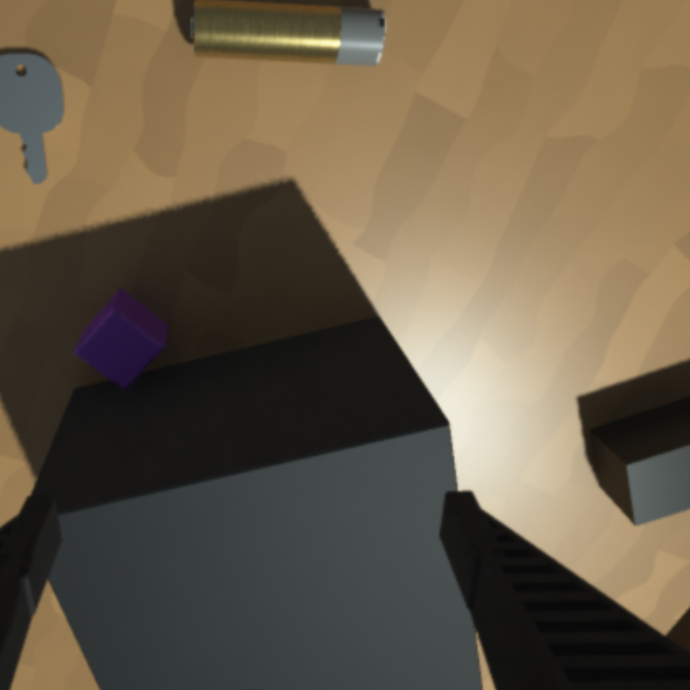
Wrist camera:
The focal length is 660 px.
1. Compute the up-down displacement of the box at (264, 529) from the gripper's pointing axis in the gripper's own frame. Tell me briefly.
Roughly 6.4cm down.
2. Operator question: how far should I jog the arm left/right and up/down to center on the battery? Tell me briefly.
1.4cm right and 8.2cm up in the end effector's frame.
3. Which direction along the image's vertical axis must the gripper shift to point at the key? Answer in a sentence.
I'd say up.
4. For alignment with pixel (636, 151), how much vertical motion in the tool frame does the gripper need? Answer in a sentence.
Shift 3.9cm up to line up.
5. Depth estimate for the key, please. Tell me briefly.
24.1cm, roughly.
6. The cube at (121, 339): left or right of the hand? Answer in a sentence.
I'd say left.
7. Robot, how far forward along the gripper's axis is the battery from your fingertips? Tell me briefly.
Around 15.0cm forward.
